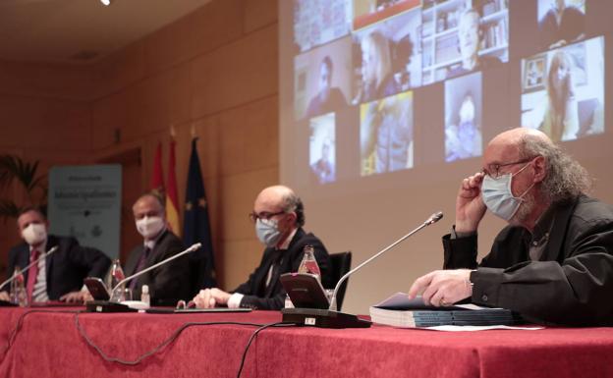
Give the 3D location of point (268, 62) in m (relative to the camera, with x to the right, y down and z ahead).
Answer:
(-0.29, -0.97, 6.59)

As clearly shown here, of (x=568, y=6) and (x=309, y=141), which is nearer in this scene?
(x=568, y=6)

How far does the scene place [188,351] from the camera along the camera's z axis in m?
2.23

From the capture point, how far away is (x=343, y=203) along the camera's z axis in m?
5.36

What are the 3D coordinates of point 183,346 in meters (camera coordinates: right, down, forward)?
(-0.32, 0.41, 2.26)

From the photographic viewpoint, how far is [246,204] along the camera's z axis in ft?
22.6

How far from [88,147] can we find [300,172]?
434cm

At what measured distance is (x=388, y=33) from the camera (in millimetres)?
4957

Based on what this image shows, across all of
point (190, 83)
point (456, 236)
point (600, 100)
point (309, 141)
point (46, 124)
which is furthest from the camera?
point (46, 124)

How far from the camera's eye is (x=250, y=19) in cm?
679

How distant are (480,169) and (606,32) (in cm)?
89

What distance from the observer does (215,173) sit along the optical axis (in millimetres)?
7281

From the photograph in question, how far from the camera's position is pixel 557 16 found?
3.93 m

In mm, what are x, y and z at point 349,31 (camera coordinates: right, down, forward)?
(262, -963, 5285)

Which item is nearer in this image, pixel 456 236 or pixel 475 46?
pixel 456 236

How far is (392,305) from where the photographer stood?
207cm

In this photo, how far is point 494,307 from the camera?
6.96ft

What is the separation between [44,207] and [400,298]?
271 inches

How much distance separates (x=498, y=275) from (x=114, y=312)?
1.61 meters

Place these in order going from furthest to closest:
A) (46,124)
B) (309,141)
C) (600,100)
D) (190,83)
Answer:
1. (46,124)
2. (190,83)
3. (309,141)
4. (600,100)

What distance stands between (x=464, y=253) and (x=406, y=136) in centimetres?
200

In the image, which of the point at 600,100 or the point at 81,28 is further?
the point at 81,28

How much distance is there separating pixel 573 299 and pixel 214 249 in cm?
543
